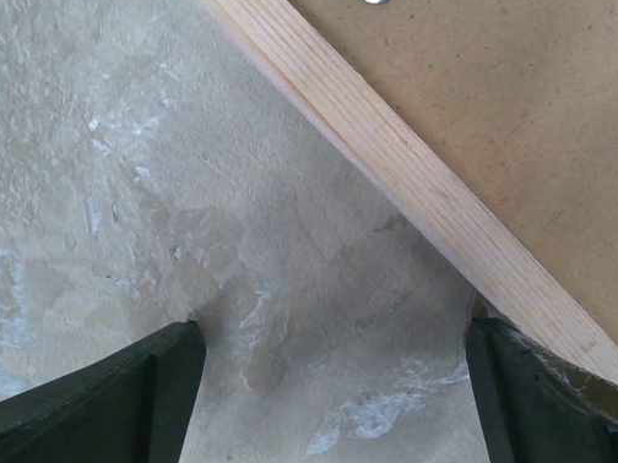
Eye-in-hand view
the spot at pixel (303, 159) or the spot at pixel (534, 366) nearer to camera the spot at pixel (534, 366)
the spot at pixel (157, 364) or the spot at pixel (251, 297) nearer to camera the spot at pixel (157, 364)
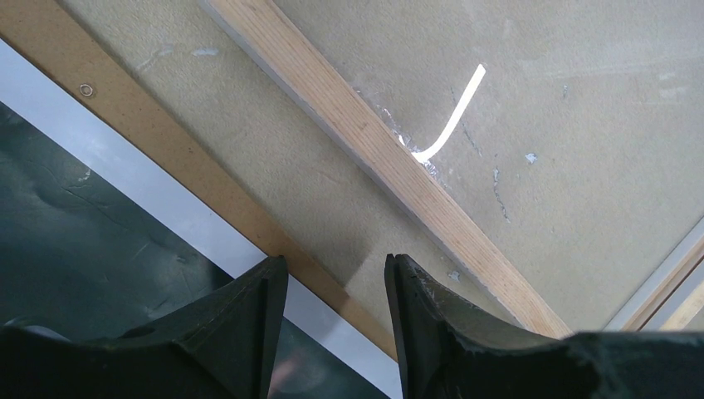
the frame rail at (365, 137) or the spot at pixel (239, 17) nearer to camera the spot at pixel (239, 17)
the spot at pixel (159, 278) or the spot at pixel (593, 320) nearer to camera the spot at pixel (159, 278)
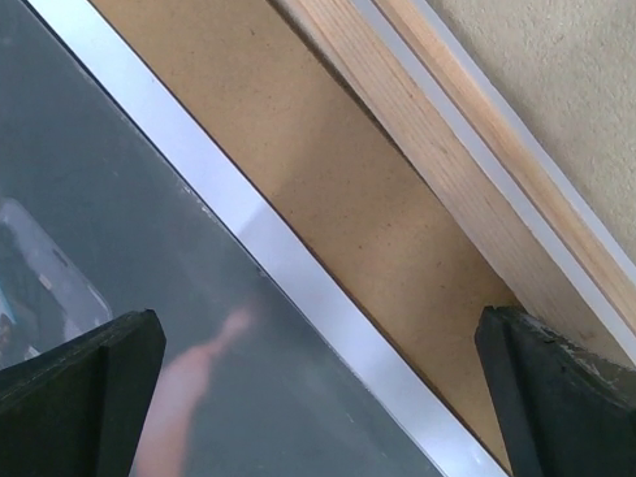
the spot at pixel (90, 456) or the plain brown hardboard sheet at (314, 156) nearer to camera the spot at pixel (90, 456)
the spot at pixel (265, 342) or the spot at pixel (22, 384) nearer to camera the spot at pixel (22, 384)
